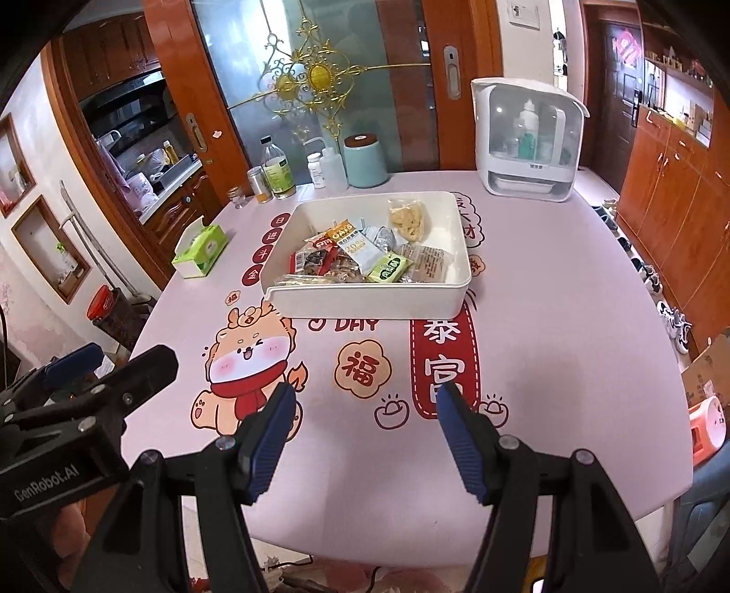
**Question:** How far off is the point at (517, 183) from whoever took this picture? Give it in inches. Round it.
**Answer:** 21 in or so.

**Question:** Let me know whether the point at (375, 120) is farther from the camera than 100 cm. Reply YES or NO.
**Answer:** NO

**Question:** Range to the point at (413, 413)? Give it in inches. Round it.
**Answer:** It's 13 in away.

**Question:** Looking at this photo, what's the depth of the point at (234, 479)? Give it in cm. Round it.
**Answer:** It's about 6 cm away.

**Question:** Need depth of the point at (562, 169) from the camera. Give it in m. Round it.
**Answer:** Maybe 0.46 m.

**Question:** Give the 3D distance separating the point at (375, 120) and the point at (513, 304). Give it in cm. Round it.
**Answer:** About 62 cm apart.

